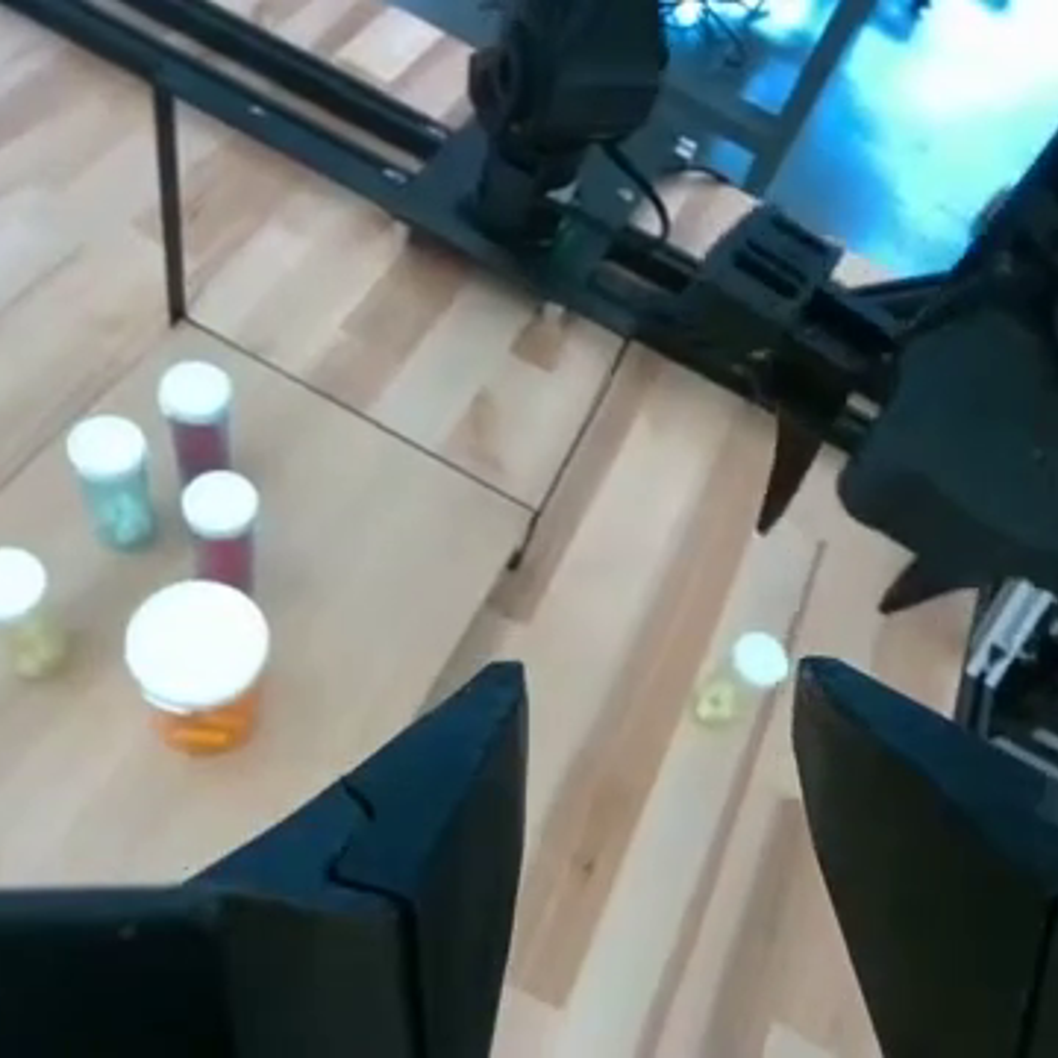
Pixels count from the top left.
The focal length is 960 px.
**From the white cap @ [195, 630] to the white-capped yellow bottle @ [756, 665]: what is the 3D move in camera-relative left/right, up/down and forward/back?
A) right 21.1 cm, up 2.7 cm, forward 11.0 cm
B) right 21.1 cm, down 2.7 cm, forward 11.0 cm
C) left 21.1 cm, down 2.7 cm, forward 11.0 cm
D) left 21.1 cm, up 2.7 cm, forward 11.0 cm**
B

**Is the white cap @ [195, 630] too wide for gripper fingers that max out at 10 cm?
A) No
B) Yes**
A

